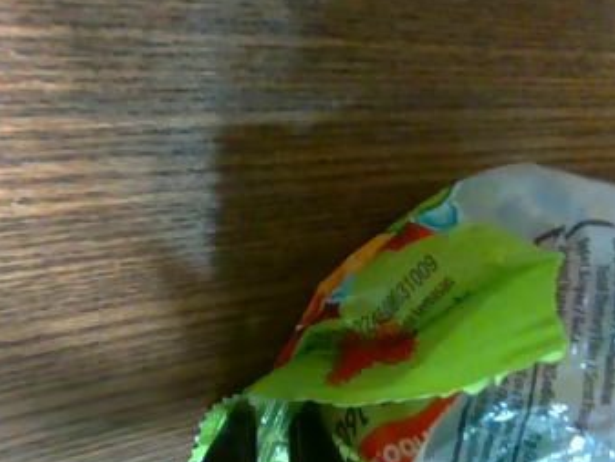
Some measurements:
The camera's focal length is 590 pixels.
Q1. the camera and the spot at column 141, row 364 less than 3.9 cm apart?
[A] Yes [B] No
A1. B

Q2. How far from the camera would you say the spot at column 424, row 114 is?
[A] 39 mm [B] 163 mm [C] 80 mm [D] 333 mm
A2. C

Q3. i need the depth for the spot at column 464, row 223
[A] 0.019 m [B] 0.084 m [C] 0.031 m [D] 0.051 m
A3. B

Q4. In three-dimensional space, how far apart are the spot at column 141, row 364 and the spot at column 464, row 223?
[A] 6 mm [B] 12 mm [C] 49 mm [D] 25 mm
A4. C

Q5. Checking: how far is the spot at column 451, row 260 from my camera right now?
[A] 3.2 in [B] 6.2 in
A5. A

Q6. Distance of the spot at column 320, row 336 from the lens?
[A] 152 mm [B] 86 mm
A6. B

